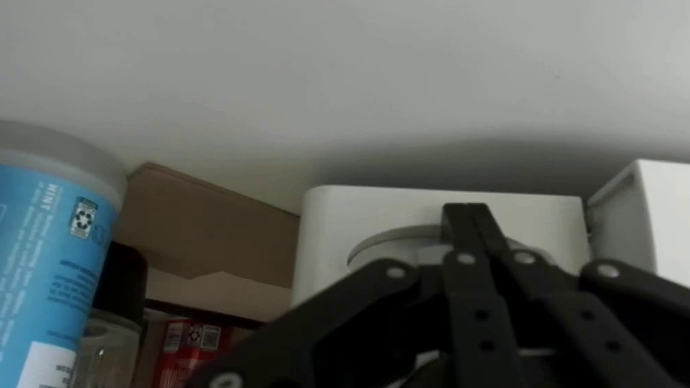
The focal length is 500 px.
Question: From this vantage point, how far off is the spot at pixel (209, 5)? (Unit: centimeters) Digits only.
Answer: 12.7

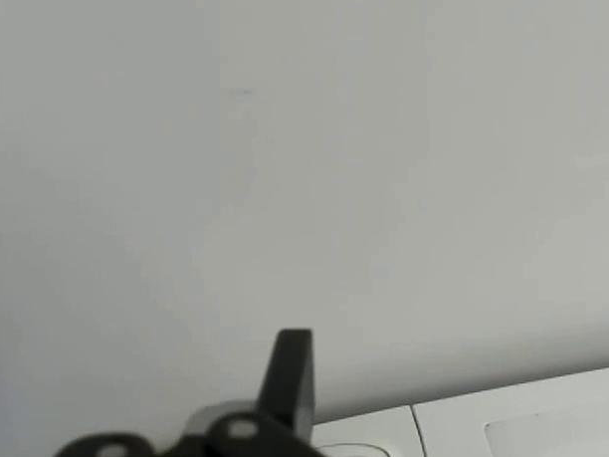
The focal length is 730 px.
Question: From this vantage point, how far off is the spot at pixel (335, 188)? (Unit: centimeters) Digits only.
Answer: 28.6

